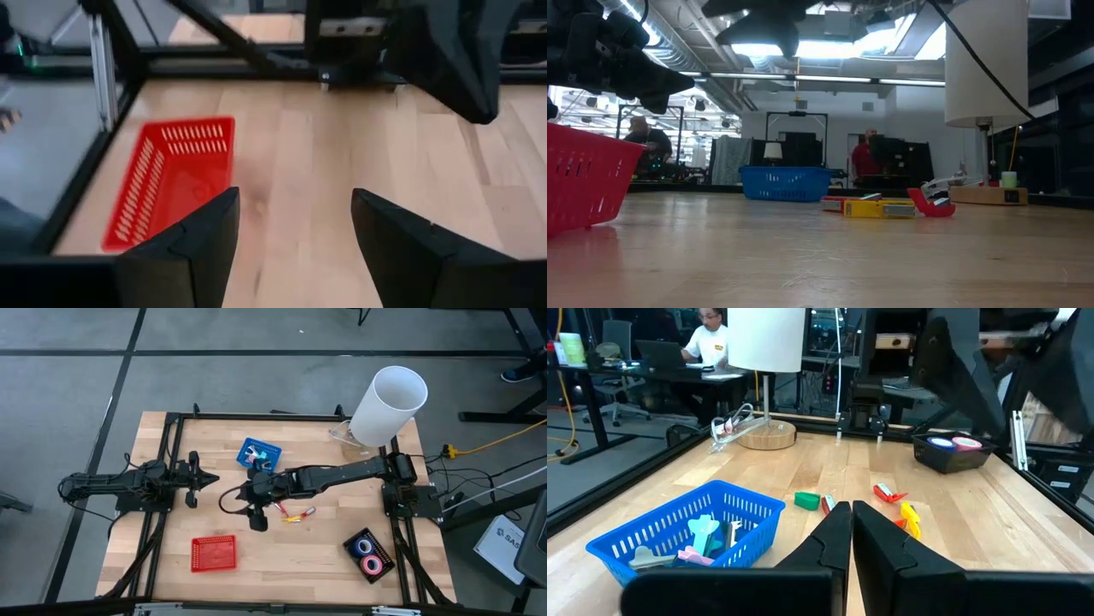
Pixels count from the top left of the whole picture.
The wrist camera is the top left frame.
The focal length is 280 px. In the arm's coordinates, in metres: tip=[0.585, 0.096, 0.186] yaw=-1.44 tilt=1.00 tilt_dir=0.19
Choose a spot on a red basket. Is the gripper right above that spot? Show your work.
Red basket: pixel (171, 179)
Where the gripper would land: (303, 293)
Offset right in the picture ≈ -0.155 m
Offset up in the picture ≈ 0.131 m
Picture right, in the arm's axes = (cos(yaw), sin(yaw)) = (cos(-1.44), sin(-1.44)) = (0.130, -0.991)
Picture up, in the arm's axes = (-sin(yaw), cos(yaw)) = (0.991, 0.130)
Move = offset right × picture right + offset up × picture up = -0.155 × (0.130, -0.991) + 0.131 × (0.991, 0.130) = (0.110, 0.171) m
Target = tip + move = (0.585, 0.096) + (0.110, 0.171) = (0.695, 0.267) m
Distance to move = √(0.110² + 0.171²) = 0.203 m
Lined up (within 0.02 m)? 0.203 ≥ 0.02, so no
